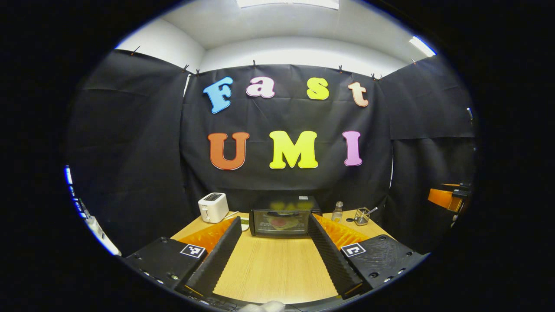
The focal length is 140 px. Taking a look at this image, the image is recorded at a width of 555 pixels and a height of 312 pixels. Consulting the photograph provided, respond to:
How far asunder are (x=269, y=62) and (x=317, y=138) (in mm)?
843

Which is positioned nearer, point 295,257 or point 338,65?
point 295,257

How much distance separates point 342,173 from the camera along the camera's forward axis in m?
0.907

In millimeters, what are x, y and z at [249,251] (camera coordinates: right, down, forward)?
(-117, 447, 463)

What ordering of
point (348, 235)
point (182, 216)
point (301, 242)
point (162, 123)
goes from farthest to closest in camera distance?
1. point (182, 216)
2. point (162, 123)
3. point (301, 242)
4. point (348, 235)

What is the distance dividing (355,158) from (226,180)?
94.9 centimetres

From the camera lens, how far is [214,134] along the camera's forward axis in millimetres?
912

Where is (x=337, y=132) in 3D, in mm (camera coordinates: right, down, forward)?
(436, -218, 909)

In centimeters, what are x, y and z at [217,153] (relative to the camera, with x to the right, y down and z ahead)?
(-41.8, -5.2, 91.5)

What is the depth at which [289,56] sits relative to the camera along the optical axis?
2.931 feet

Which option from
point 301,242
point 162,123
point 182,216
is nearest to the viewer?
point 301,242

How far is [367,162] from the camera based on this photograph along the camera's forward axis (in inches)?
35.55

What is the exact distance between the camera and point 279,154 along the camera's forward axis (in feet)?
3.020

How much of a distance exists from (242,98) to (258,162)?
55.4 centimetres

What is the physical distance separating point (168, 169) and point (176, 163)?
0.083m

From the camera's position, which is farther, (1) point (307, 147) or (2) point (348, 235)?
(1) point (307, 147)

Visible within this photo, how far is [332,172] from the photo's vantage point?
2.982 ft

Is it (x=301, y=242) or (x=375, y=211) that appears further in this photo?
(x=375, y=211)

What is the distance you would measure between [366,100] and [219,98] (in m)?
1.195

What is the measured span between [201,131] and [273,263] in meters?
1.012

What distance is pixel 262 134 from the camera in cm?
92.0

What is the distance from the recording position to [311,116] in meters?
0.908

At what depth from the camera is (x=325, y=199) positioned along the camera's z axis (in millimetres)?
910
